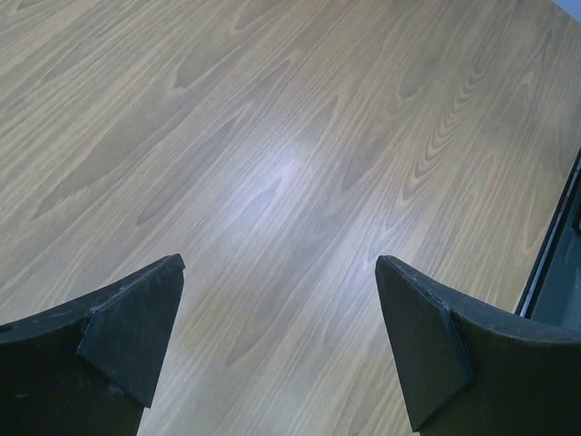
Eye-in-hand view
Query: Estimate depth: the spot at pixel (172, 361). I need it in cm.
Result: about 31.5 centimetres
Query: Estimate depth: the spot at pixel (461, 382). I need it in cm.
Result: about 7.8 centimetres
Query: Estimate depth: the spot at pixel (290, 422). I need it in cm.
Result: about 32.6 centimetres
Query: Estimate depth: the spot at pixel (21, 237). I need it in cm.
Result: about 31.1 centimetres
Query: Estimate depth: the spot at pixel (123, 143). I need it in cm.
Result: about 35.4 centimetres
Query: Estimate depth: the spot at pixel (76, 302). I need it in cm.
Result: about 9.4 centimetres
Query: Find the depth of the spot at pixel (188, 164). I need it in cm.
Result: about 36.5 centimetres
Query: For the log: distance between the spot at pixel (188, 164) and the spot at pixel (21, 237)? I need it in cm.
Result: about 16.1 centimetres
